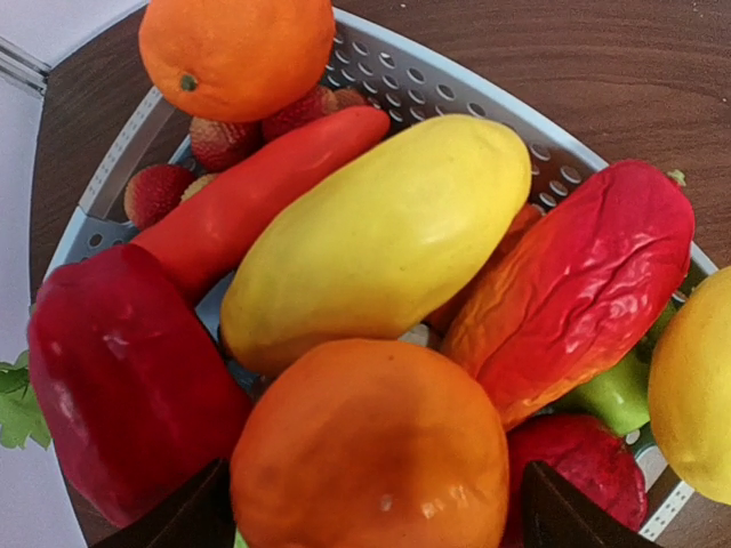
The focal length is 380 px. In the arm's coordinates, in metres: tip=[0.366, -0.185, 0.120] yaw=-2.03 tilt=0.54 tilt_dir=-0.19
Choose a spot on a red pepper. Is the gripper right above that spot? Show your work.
Red pepper: pixel (119, 377)
Going straight down, the gripper lands at: (379, 484)
Gap right in the picture ≈ -0.063 m
Gap up in the picture ≈ 0.028 m
Picture right, in the arm's axes = (cos(yaw), sin(yaw)) = (cos(-2.03), sin(-2.03)) = (-0.443, -0.896)
Picture up, in the arm's axes = (-sin(yaw), cos(yaw)) = (0.896, -0.443)
Move = gap right * picture right + gap up * picture up = -0.063 * (-0.443, -0.896) + 0.028 * (0.896, -0.443) = (0.053, 0.044) m
Target = tip + move = (0.366, -0.185) + (0.053, 0.044) = (0.419, -0.141) m
Distance to move = sqrt(0.053^2 + 0.044^2) = 0.069 m
Lined up (within 0.02 m)? 0.069 >= 0.02, so no
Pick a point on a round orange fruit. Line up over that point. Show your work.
Round orange fruit: pixel (368, 451)
Going straight down, the gripper lands at: (379, 484)
Gap right in the picture ≈ 0.001 m
Gap up in the picture ≈ 0.018 m
Picture right, in the arm's axes = (cos(yaw), sin(yaw)) = (cos(-2.03), sin(-2.03)) = (-0.443, -0.896)
Picture up, in the arm's axes = (-sin(yaw), cos(yaw)) = (0.896, -0.443)
Move = gap right * picture right + gap up * picture up = 0.001 * (-0.443, -0.896) + 0.018 * (0.896, -0.443) = (0.016, -0.009) m
Target = tip + move = (0.366, -0.185) + (0.016, -0.009) = (0.382, -0.194) m
Distance to move = sqrt(0.016^2 + (-0.009)^2) = 0.018 m
Lined up already (within 0.02 m)? 0.018 < 0.02, so yes
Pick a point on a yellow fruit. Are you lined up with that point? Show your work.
Yellow fruit: pixel (377, 234)
Going straight down, the gripper lands at: (379, 484)
Gap right in the picture ≈ 0.000 m
Gap up in the picture ≈ 0.066 m
Picture right, in the arm's axes = (cos(yaw), sin(yaw)) = (cos(-2.03), sin(-2.03)) = (-0.443, -0.896)
Picture up, in the arm's axes = (-sin(yaw), cos(yaw)) = (0.896, -0.443)
Move = gap right * picture right + gap up * picture up = 0.000 * (-0.443, -0.896) + 0.066 * (0.896, -0.443) = (0.059, -0.029) m
Target = tip + move = (0.366, -0.185) + (0.059, -0.029) = (0.425, -0.214) m
Distance to move = sqrt(0.059^2 + (-0.029)^2) = 0.066 m
Lined up (within 0.02 m)? 0.066 >= 0.02, so no
